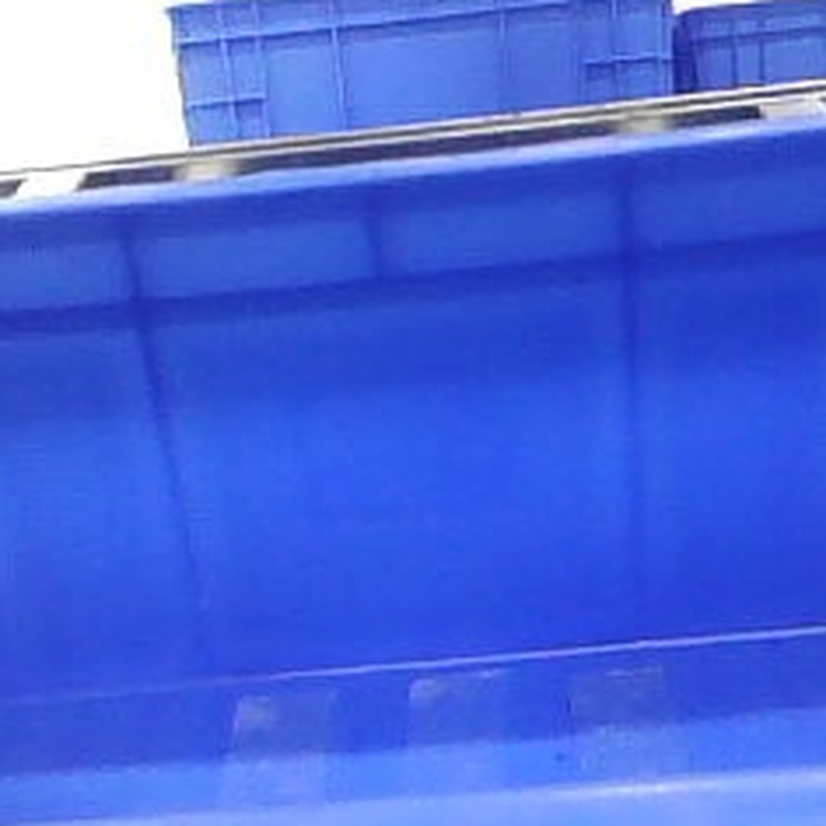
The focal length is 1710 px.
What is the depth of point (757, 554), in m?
0.514
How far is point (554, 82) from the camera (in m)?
1.402
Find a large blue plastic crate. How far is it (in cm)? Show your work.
Position in the image: (537, 36)
Endpoints: (178, 77), (669, 23)
Size in the image = sqrt((669 - 178)^2 + (77 - 23)^2) = 494 px
Actual size: about 39.9 cm
Depth = focal length * actual size / size in the image = 1710 * 39.9 / 494 = 138.1 cm
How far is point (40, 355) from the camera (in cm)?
48.9
